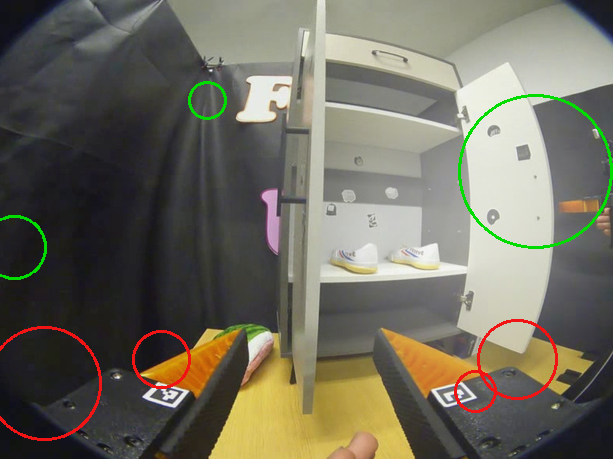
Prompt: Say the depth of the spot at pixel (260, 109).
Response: Close to 100.0 cm.

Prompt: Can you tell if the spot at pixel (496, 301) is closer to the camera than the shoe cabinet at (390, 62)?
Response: yes

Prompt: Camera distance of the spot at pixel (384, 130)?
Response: About 70.5 cm from the camera.

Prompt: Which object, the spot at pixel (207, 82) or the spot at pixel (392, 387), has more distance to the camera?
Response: That would be the spot at pixel (207, 82).

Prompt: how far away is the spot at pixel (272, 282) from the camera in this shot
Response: Depth: 103.7 cm.

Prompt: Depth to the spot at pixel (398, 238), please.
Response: 89.5 cm, roughly.

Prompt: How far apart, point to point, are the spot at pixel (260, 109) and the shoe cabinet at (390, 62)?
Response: It comes to 63.8 cm.

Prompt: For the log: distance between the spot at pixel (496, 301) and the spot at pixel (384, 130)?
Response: Around 64.9 cm.

